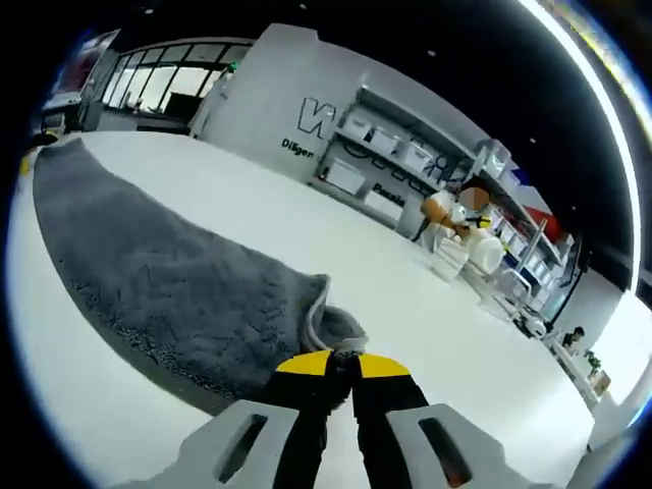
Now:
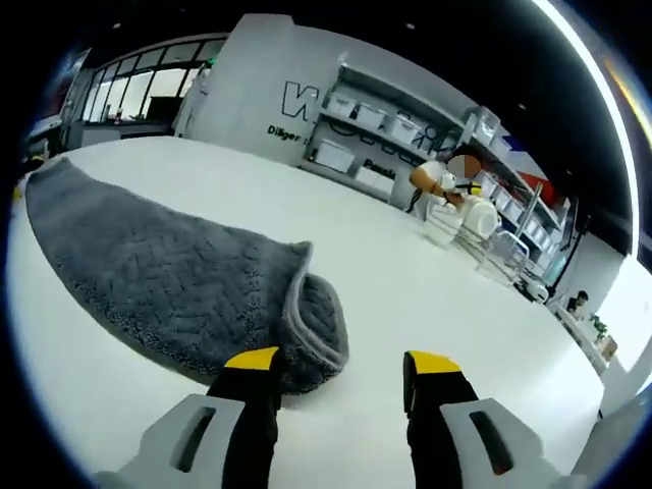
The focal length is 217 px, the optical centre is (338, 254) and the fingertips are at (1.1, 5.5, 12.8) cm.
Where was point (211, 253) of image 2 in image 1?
[230, 276]
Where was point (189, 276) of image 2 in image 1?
[206, 297]
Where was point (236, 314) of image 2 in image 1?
[262, 337]
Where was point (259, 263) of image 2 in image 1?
[281, 290]
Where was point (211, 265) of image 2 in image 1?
[229, 289]
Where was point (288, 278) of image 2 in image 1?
[306, 310]
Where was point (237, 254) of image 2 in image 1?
[257, 279]
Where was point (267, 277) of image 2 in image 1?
[289, 305]
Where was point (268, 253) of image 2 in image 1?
[287, 281]
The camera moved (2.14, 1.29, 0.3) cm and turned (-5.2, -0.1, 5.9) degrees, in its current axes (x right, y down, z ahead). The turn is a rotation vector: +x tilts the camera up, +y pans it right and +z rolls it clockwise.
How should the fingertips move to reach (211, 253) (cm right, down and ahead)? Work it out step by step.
Same point in image 1: (230, 276)
Lens distortion: too large to triangulate
Depth by eye ≈ 18.5 cm
Right of the camera ≈ -12.3 cm
Down from the camera ≈ -0.1 cm
From the fingertips = (right, down, depth) - fingertips = (-12.3, -0.1, 18.5) - (1.1, 5.5, 12.8) = (-13.4, -5.6, 5.7) cm
Between the fingers? no
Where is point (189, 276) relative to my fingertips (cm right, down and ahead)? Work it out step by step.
Same point in image 1: (206, 297)
Lens distortion: too large to triangulate
Depth by eye ≈ 14.8 cm
Right of the camera ≈ -12.3 cm
Down from the camera ≈ 1.8 cm
From the fingertips = (right, down, depth) - fingertips = (-12.3, 1.8, 14.8) - (1.1, 5.5, 12.8) = (-13.4, -3.7, 2.0) cm
Between the fingers? no
